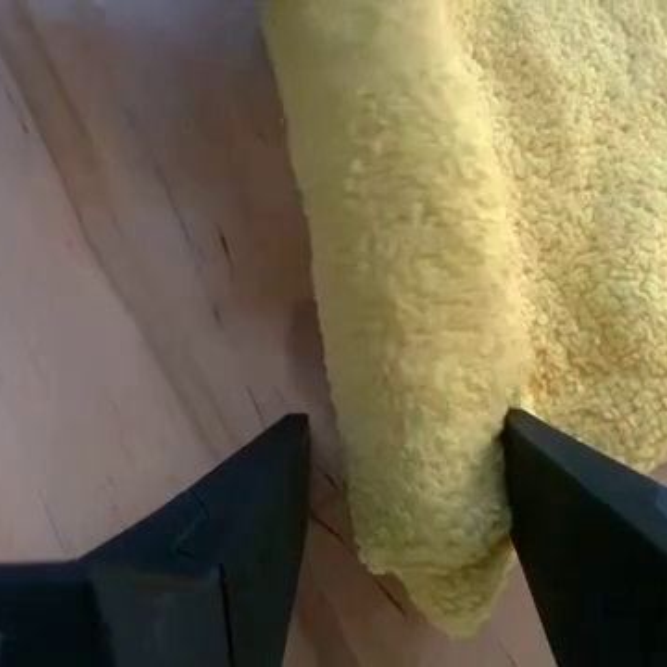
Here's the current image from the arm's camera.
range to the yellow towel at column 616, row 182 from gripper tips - 8 cm
